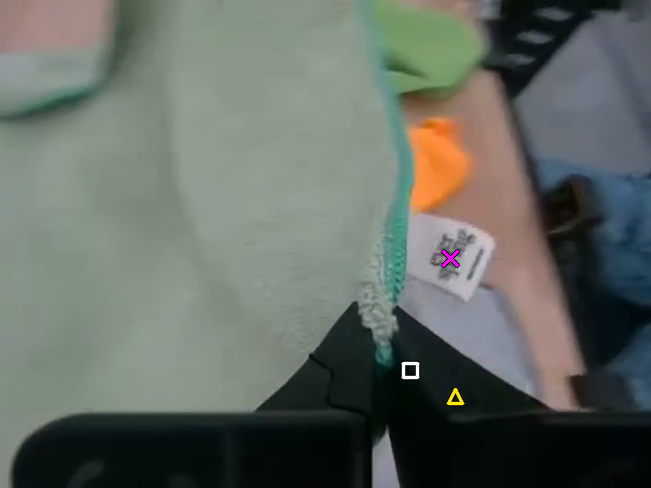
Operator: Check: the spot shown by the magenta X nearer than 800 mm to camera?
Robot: Yes.
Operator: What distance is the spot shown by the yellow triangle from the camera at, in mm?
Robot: 61 mm.
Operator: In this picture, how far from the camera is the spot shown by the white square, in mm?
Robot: 73 mm.
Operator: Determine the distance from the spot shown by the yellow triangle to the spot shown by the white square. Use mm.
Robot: 12 mm.
